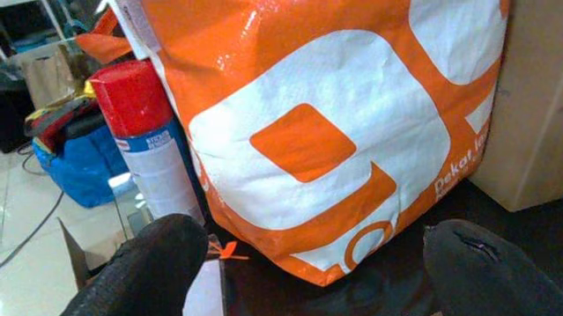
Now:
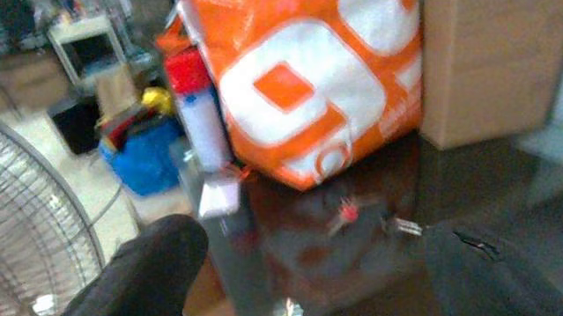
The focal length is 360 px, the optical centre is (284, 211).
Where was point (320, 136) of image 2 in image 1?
[356, 214]
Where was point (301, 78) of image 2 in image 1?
[335, 130]
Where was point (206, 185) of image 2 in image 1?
hidden
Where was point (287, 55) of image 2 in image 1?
[315, 94]
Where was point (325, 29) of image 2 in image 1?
[381, 48]
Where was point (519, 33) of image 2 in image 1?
out of view
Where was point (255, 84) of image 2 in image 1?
[254, 139]
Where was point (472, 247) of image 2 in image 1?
on the gripper
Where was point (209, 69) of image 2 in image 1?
[170, 97]
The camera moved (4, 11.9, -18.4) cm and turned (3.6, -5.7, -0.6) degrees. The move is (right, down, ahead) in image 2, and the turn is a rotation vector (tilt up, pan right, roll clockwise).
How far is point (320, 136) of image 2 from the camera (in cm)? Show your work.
Match in image 1: (356, 214)
Lens distortion: small
With the camera's turn undone = (356, 214) rotated by (-3.6, 5.7, 0.6) degrees = (394, 238)
Parallax in y = 238 - 136 = 102 px
Pixels from centre = 238 - 211 = 27 px
Depth = (focal length * move down - pixels from centre * move ahead) / parallax = (360 * 11.9 - 27 * (-18.4)) / 102 = (4284 - (-496.8)) / 102 = 4780.8 / 102 = 46.9 cm
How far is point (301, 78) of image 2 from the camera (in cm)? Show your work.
Match in image 1: (335, 130)
Lens distortion: small
With the camera's turn undone = (335, 130) rotated by (-3.6, 5.7, 0.6) degrees = (372, 153)
Parallax in y = 153 - 78 = 75 px
Pixels from centre = 153 - 211 = -58 px
Depth = (focal length * move down - pixels from centre * move ahead) / parallax = (360 * 11.9 - (-58) * (-18.4)) / 75 = (4284 - 1067.2) / 75 = 3216.8 / 75 = 42.9 cm
